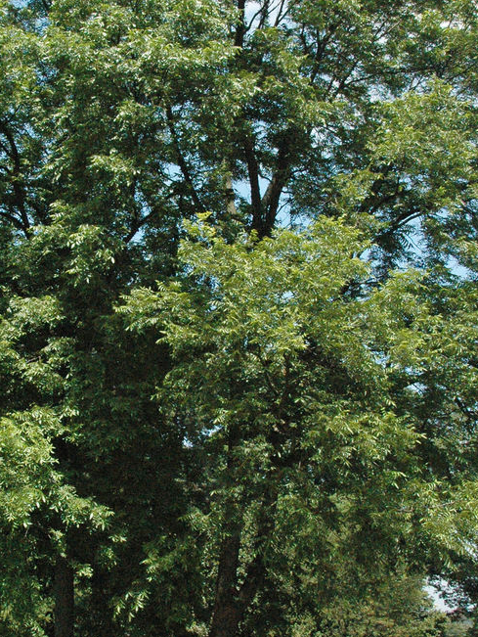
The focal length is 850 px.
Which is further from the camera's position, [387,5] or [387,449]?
[387,5]

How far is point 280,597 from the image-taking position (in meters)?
16.2

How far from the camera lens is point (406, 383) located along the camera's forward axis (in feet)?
41.6

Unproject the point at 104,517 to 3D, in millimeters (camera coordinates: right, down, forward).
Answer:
(-1974, 2886, 12437)

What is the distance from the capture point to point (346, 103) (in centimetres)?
1438

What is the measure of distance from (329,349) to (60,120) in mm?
5616

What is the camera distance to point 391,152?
42.0ft

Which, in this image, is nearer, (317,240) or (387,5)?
(317,240)

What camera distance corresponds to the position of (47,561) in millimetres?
13368

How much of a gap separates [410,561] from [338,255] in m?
4.90

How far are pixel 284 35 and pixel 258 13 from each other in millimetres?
939

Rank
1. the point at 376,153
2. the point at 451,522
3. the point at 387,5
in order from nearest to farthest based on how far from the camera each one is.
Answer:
the point at 451,522
the point at 376,153
the point at 387,5

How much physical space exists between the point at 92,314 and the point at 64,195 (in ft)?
6.48

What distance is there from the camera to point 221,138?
1380cm

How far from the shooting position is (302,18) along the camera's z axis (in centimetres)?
1456

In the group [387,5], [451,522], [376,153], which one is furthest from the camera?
[387,5]

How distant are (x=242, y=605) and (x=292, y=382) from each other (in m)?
5.17

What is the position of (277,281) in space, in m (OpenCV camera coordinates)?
(0.49, -0.49, 11.15)

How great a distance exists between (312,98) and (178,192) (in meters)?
2.71

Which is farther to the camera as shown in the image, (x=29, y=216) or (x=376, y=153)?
(x=29, y=216)

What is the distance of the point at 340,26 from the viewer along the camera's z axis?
576 inches

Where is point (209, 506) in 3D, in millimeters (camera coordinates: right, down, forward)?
(-471, 2924, 13460)

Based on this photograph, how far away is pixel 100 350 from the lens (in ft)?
44.5
